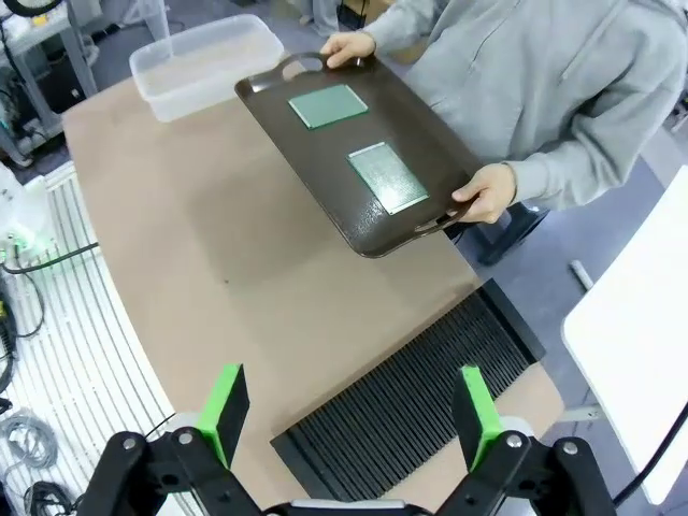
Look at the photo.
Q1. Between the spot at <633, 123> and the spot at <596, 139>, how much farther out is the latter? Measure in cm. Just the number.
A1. 6.6

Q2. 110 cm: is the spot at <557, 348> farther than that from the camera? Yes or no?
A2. yes

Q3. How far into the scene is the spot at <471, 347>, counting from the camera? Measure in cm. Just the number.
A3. 64.9

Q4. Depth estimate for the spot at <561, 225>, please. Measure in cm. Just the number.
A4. 192.8

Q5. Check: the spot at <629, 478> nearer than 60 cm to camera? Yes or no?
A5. no

